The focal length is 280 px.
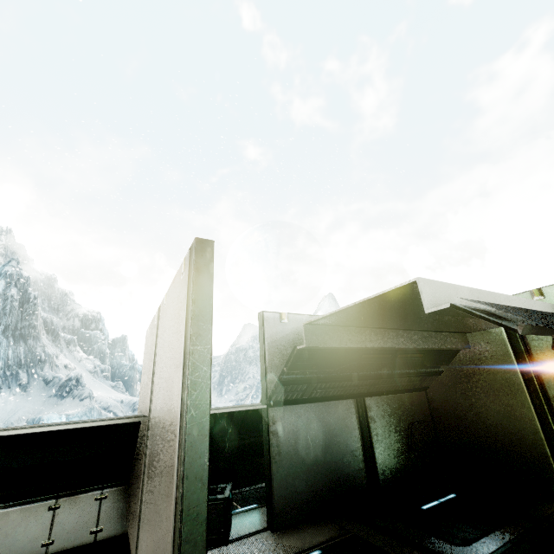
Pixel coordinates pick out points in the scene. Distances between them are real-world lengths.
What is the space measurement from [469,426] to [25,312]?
3591 centimetres

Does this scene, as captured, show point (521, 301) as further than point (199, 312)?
Yes

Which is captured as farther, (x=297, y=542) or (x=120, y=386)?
(x=120, y=386)

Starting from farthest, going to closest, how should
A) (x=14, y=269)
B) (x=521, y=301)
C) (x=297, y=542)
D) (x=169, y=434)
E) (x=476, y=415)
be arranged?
1. (x=14, y=269)
2. (x=476, y=415)
3. (x=297, y=542)
4. (x=521, y=301)
5. (x=169, y=434)

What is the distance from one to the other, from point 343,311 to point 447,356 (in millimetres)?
3290

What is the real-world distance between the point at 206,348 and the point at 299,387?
2.28 m

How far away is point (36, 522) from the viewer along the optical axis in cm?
359

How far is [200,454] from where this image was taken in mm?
1638

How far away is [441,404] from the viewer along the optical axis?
5.09 meters

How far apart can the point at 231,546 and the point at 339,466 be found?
1.69 meters

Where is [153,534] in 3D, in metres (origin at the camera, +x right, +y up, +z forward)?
(-0.93, -1.93, 2.08)

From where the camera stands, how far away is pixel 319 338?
3295mm

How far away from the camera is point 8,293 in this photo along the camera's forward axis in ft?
87.0

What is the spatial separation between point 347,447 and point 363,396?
2.62ft

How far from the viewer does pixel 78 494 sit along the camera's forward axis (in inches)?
152

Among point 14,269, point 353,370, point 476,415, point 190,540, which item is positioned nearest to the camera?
point 190,540

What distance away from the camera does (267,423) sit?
368 cm

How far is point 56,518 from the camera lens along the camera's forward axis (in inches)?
145

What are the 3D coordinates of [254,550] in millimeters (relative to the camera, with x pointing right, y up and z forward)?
(-242, -2890, 2922)

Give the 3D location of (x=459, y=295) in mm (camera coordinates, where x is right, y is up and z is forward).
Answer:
(1465, -150, 2227)

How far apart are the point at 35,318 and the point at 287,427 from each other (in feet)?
112

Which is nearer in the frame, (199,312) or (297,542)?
(199,312)

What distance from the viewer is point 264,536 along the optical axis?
3201 mm
